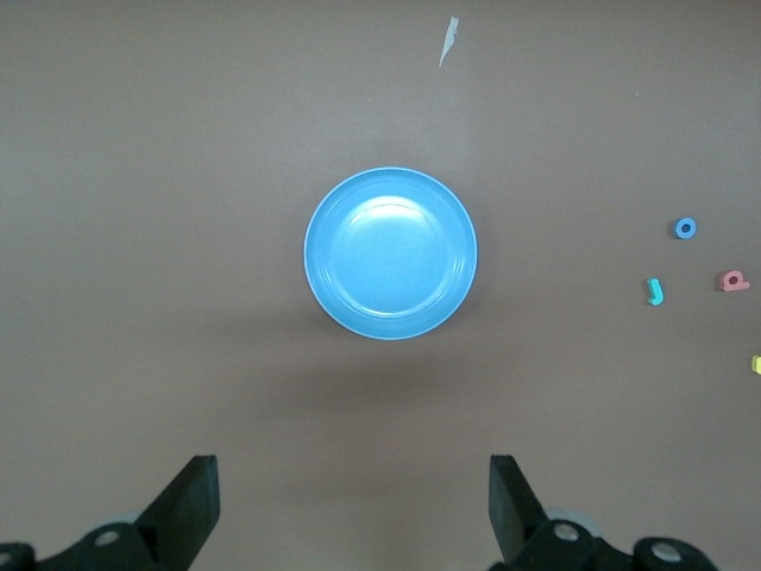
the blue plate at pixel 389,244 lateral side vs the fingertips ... right
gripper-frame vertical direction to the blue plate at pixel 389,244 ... up
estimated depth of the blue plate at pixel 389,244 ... 54.0 cm
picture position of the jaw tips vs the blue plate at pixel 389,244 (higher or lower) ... lower
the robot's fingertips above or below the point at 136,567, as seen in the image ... above
